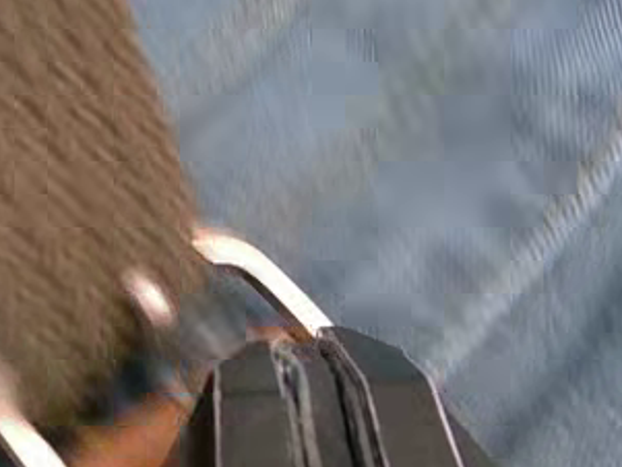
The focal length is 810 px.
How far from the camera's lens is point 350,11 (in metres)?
0.17

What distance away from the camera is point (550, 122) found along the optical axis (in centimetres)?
14.7

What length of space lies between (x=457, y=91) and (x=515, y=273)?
0.130ft

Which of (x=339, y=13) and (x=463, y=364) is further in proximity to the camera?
(x=339, y=13)

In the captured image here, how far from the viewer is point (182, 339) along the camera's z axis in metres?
0.11

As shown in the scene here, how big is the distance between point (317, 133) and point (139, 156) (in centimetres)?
5.8

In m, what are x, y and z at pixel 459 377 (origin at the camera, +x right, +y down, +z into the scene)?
(0.022, 0.021, 0.121)

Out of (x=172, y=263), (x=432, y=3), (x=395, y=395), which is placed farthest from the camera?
(x=432, y=3)

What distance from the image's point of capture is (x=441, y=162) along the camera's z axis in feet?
0.47

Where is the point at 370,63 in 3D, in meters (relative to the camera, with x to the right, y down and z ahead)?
(0.011, -0.032, 0.160)

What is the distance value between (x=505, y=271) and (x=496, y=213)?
0.036 ft

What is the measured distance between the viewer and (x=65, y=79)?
8.7cm

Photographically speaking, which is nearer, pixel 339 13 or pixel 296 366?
pixel 296 366

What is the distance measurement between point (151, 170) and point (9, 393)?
3.2cm

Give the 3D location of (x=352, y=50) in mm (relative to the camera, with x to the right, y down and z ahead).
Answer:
(7, -35, 162)

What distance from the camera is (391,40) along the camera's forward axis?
0.535 feet

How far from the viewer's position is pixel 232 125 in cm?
15.3

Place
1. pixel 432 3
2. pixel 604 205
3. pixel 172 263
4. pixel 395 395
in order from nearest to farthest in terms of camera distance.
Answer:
1. pixel 395 395
2. pixel 172 263
3. pixel 604 205
4. pixel 432 3

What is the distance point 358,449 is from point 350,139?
3.45 inches

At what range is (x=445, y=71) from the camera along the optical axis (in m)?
0.16

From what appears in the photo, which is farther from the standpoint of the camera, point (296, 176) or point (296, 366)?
point (296, 176)

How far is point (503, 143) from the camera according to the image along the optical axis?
14.5 centimetres
